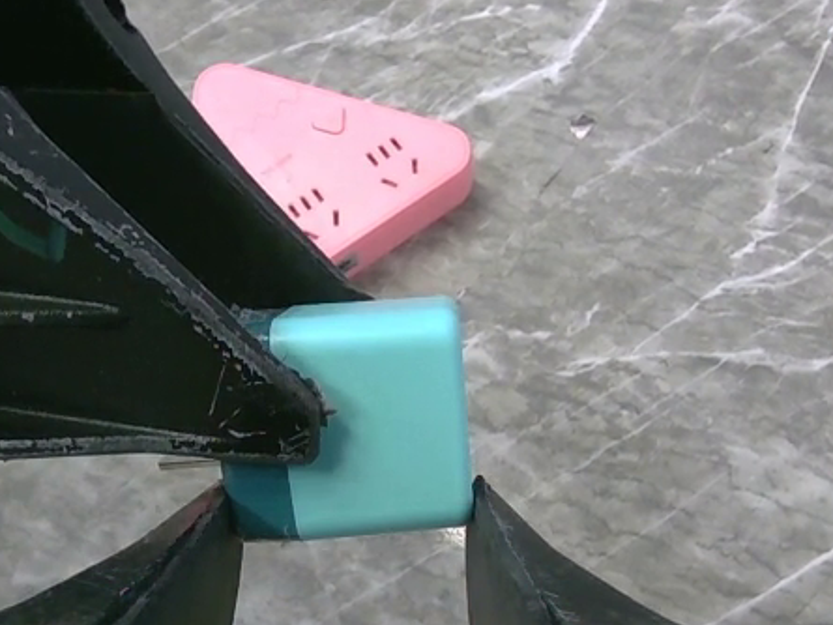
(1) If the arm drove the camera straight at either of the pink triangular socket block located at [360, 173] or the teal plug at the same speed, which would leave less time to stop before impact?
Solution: the teal plug
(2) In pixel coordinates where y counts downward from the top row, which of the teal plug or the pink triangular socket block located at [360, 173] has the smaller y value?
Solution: the pink triangular socket block
